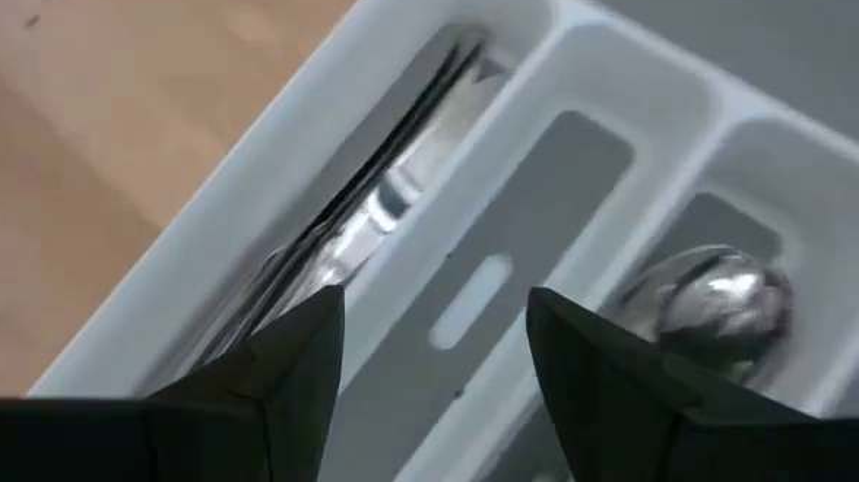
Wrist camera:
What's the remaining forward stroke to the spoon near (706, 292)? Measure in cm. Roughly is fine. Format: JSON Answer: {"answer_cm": 3}
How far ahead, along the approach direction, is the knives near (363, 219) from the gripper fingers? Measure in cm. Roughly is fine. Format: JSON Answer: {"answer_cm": 8}
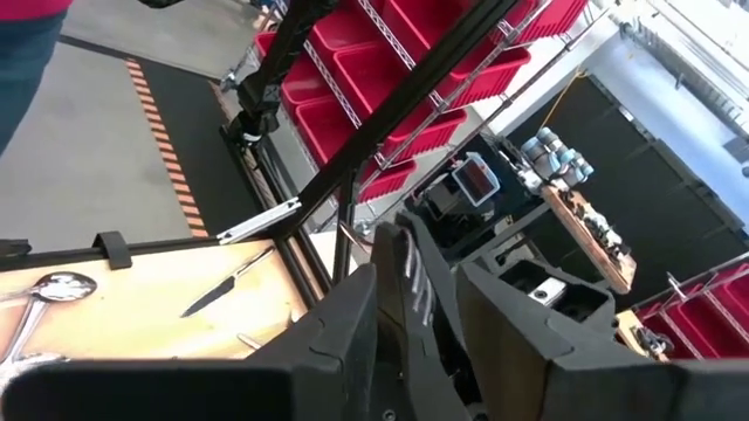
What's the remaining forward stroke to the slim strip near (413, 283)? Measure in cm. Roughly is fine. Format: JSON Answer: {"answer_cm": 2}
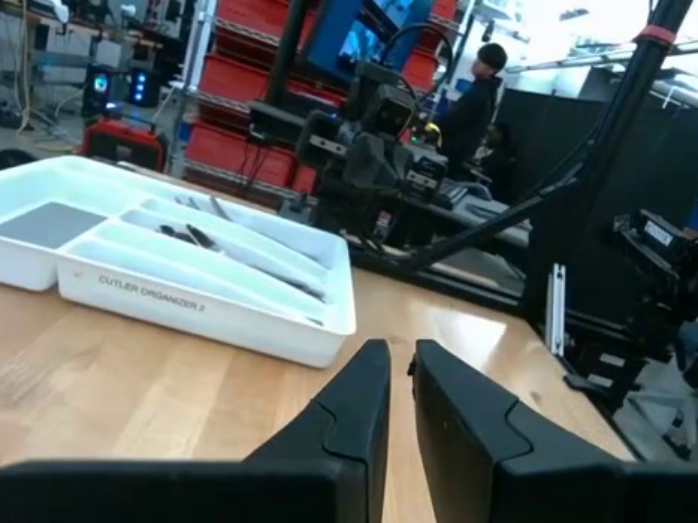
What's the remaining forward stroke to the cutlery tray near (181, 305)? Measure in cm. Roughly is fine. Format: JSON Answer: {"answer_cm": 29}
